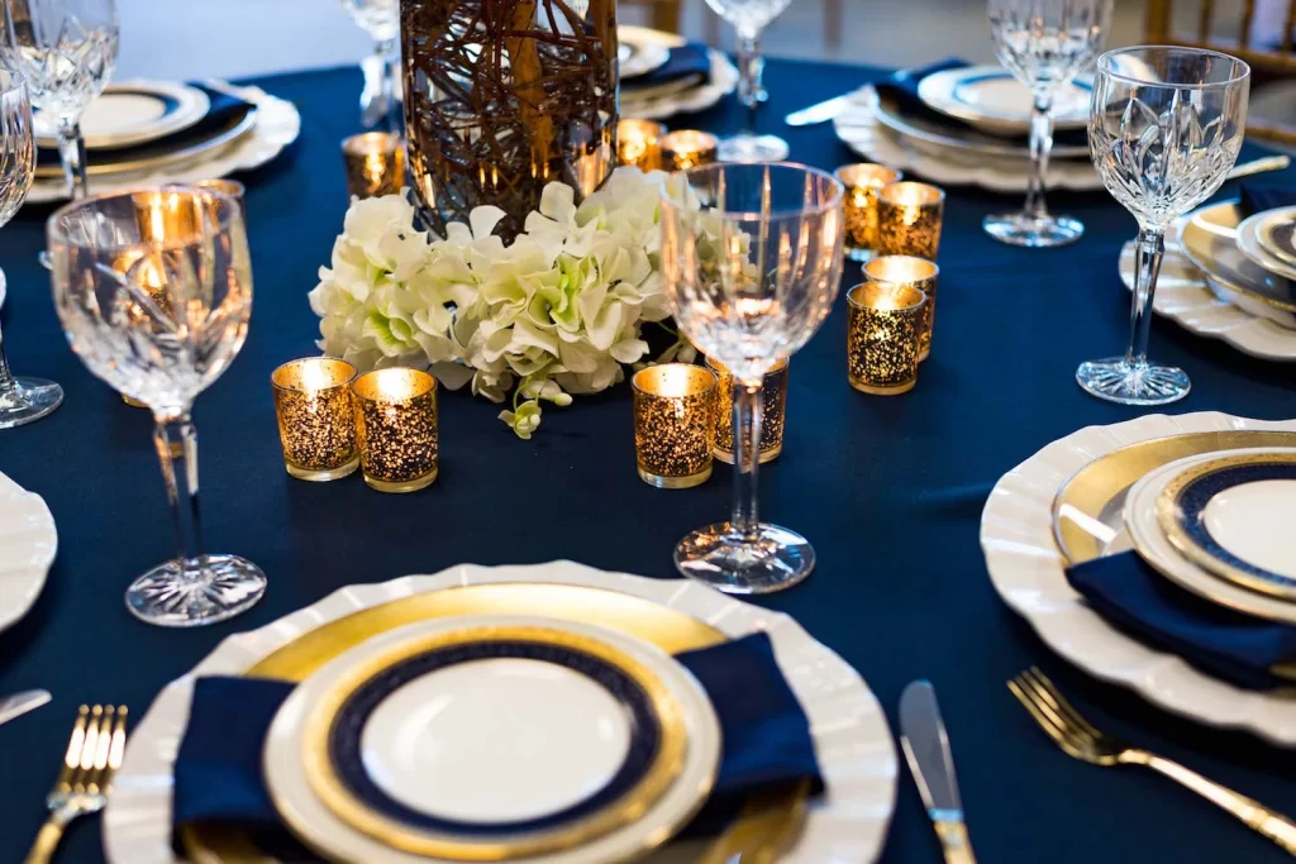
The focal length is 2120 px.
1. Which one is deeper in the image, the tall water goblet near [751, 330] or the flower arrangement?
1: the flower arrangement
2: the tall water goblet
1
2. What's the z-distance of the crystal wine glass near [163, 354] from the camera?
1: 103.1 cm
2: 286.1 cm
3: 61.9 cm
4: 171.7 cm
1
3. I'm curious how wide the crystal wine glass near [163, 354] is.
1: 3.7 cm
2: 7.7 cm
2
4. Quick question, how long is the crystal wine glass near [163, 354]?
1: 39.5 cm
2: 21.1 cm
2
